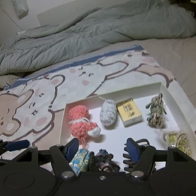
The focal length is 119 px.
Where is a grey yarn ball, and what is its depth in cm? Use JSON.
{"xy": [108, 111], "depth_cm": 31.7}
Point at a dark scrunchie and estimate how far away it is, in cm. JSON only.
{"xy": [102, 161], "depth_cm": 21.9}
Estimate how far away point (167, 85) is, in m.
0.365
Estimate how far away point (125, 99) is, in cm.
37.5
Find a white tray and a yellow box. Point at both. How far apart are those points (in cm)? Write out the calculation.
White tray: at (173, 107), depth ≈ 29.5 cm
Yellow box: at (128, 111), depth ≈ 31.9 cm
Gap in the image plane ≈ 13.0 cm
Depth gap = 31.9 - 29.5 = 2.4 cm
Straight-line distance = sqrt(gap in the image plane^2 + depth gap^2) = sqrt(13.0^2 + 2.4^2) = 13.2 cm
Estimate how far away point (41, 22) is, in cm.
85.6
